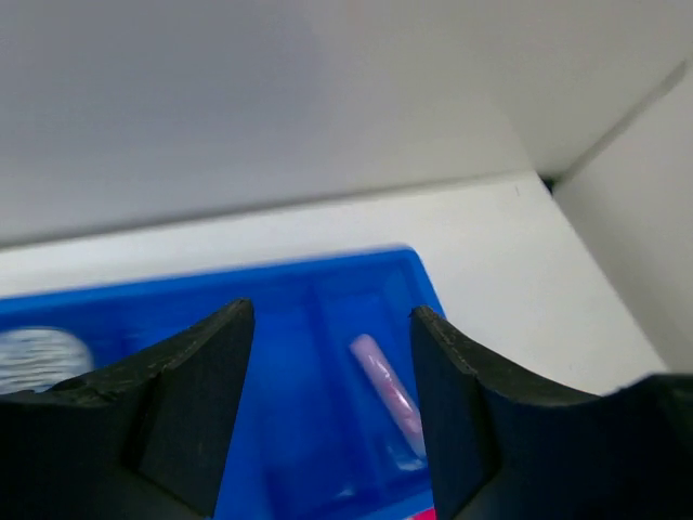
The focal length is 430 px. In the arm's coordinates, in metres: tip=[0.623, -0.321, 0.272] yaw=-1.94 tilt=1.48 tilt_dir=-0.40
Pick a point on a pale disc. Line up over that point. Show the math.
Pale disc: pixel (38, 355)
Going straight down, the gripper lands at: (245, 443)
Offset right in the picture ≈ -0.142 m
Offset up in the picture ≈ 0.029 m
Picture right, in the arm's axes = (cos(yaw), sin(yaw)) = (cos(-1.94), sin(-1.94)) = (-0.361, -0.933)
Picture up, in the arm's axes = (-sin(yaw), cos(yaw)) = (0.933, -0.361)
Move = offset right × picture right + offset up × picture up = -0.142 × (-0.361, -0.933) + 0.029 × (0.933, -0.361) = (0.078, 0.122) m
Target = tip + move = (0.623, -0.321) + (0.078, 0.122) = (0.701, -0.199) m
Length of the move = √(0.078² + 0.122²) = 0.145 m
Lined up already (within 0.02 m)? 0.145 ≥ 0.02, so no
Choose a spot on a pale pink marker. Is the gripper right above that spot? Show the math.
Pale pink marker: pixel (386, 386)
Going straight down, the gripper lands at: (245, 443)
Offset right in the picture ≈ 0.117 m
Offset up in the picture ≈ 0.054 m
Picture right, in the arm's axes = (cos(yaw), sin(yaw)) = (cos(-1.94), sin(-1.94)) = (-0.361, -0.933)
Picture up, in the arm's axes = (-sin(yaw), cos(yaw)) = (0.933, -0.361)
Move = offset right × picture right + offset up × picture up = 0.117 × (-0.361, -0.933) + 0.054 × (0.933, -0.361) = (0.008, -0.129) m
Target = tip + move = (0.623, -0.321) + (0.008, -0.129) = (0.631, -0.450) m
Length of the move = √(0.008² + (-0.129)²) = 0.129 m
Lined up (within 0.02 m)? 0.129 ≥ 0.02, so no
